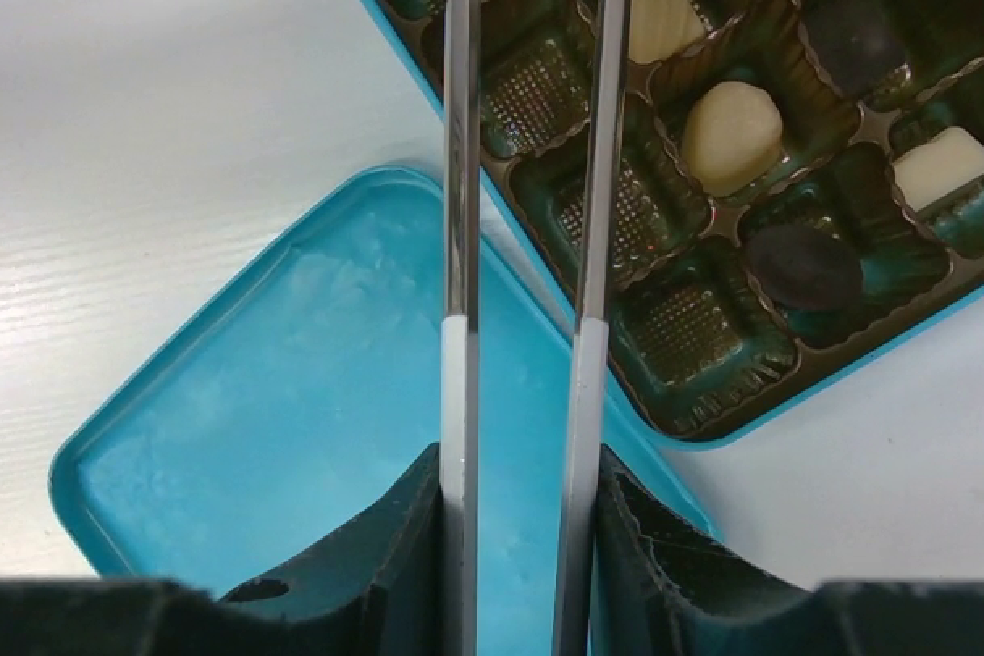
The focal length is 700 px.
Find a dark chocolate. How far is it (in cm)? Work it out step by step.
Location: (803, 262)
Edges: (748, 268), (862, 268)
Apparent size = 862 - 748 = 114 px
Actual size ≈ 3.3 cm
Distance = focal length × actual size / apparent size = 700 × 3.3 / 114 = 20.3 cm
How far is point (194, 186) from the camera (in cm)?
24.1
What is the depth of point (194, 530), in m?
0.255
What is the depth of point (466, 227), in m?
0.114
